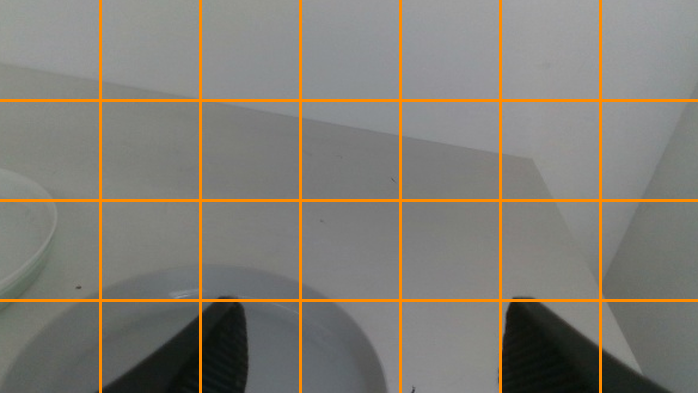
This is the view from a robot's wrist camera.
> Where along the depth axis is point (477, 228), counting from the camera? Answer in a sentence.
I'd say 0.485 metres.
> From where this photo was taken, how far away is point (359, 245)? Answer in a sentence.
It's about 0.431 metres away.
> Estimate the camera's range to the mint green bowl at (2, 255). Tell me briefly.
Somewhere near 0.351 metres.
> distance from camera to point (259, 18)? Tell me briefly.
About 0.599 metres.
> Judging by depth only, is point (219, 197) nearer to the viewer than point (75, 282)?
no
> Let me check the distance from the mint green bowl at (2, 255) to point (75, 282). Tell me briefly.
approx 0.056 metres
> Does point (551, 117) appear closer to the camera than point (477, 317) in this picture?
no
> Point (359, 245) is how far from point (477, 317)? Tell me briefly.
approx 0.107 metres
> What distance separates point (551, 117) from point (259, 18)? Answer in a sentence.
They're about 0.353 metres apart.
